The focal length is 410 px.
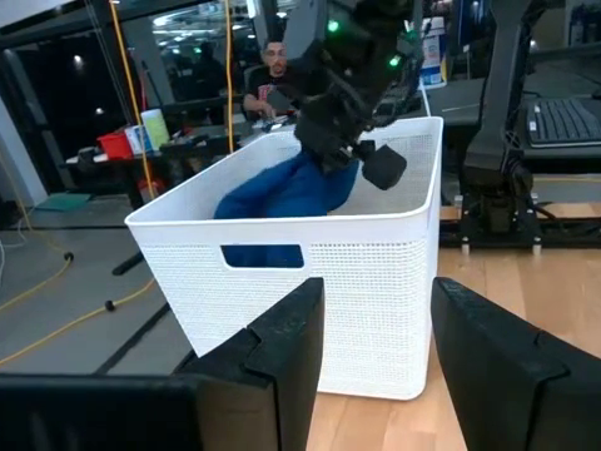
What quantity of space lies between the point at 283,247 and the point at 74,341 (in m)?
2.210

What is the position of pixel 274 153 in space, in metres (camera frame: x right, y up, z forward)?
(-0.042, 0.123, 0.699)

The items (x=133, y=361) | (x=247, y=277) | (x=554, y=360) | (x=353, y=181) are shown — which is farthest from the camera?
(x=133, y=361)

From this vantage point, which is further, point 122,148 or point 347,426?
point 122,148

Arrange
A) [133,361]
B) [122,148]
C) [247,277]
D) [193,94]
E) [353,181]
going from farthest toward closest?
1. [193,94]
2. [122,148]
3. [133,361]
4. [353,181]
5. [247,277]

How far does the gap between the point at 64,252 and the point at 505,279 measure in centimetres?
355.2

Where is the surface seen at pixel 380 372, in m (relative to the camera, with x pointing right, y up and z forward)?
(0.079, -0.145, 0.392)

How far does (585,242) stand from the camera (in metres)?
0.579

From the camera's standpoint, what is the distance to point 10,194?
409.5cm

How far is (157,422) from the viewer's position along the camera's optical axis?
3.7 centimetres

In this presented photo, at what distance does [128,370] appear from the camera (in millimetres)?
1861

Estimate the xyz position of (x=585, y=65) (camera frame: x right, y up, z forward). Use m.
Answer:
(2.184, 1.227, 2.937)

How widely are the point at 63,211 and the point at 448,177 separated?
14.323 feet

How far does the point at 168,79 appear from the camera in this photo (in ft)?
12.340

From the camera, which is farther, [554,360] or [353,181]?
[353,181]

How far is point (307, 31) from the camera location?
400 millimetres

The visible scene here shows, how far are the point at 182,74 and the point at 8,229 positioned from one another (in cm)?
222.9

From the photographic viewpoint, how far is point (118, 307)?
240.6cm

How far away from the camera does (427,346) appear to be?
1.308 ft

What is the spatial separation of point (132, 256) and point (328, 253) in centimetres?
297.4

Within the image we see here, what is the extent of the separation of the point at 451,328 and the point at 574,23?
3.828 metres

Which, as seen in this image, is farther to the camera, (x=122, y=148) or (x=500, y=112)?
(x=122, y=148)

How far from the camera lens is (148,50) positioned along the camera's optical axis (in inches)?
146.30
